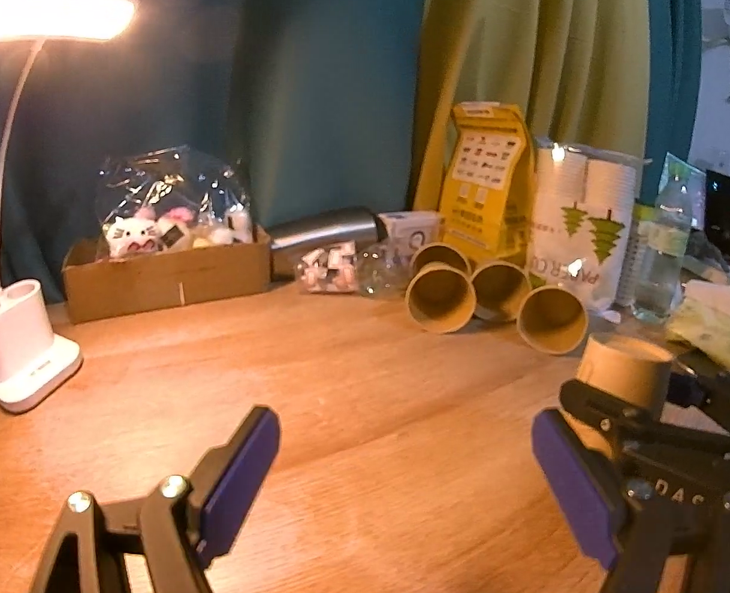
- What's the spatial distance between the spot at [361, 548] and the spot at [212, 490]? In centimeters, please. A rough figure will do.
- Around 12 centimeters, point to point.
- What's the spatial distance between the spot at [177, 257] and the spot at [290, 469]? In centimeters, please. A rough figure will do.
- Around 27 centimeters, point to point.
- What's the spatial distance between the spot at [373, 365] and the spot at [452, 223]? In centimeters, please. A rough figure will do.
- Around 34 centimeters, point to point.
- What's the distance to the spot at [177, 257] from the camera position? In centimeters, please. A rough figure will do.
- The spot at [177, 257] sits about 37 centimeters away.
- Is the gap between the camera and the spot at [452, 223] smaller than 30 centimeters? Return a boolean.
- false
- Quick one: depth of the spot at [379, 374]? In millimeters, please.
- It's roughly 303 millimeters from the lens.
